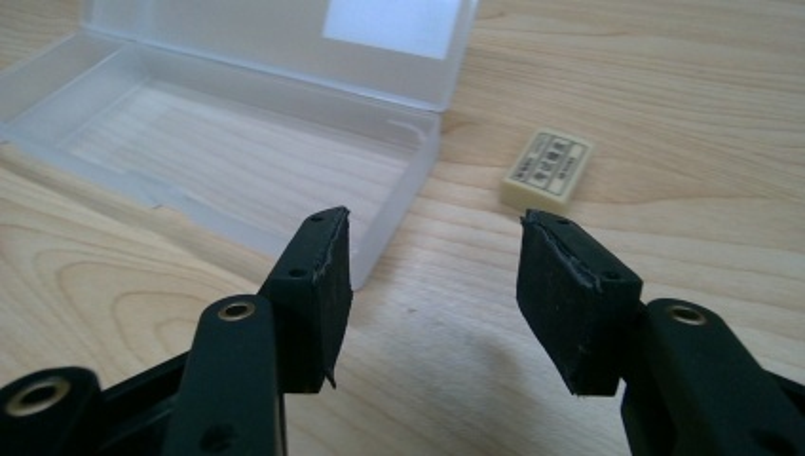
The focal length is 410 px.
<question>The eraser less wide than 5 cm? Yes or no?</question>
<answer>Yes</answer>
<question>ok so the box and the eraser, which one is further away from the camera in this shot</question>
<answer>box</answer>
